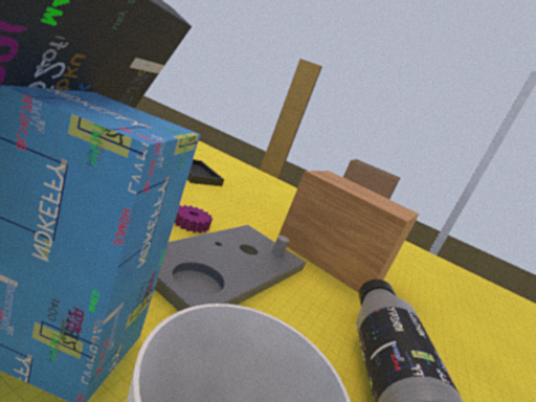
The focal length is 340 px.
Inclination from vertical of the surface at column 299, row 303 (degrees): 90
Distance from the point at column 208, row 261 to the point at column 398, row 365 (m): 0.15
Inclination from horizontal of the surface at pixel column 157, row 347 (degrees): 88
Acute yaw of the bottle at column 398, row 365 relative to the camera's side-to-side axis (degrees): 84
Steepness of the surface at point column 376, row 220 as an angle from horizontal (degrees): 90
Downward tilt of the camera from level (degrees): 17
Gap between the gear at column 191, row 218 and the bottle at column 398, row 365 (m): 0.15
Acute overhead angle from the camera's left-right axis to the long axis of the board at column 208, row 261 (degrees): 55
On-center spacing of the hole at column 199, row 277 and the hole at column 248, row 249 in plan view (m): 0.08
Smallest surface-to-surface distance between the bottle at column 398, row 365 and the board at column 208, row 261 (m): 0.06
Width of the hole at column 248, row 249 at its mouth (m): 0.02
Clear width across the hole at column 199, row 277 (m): 0.04
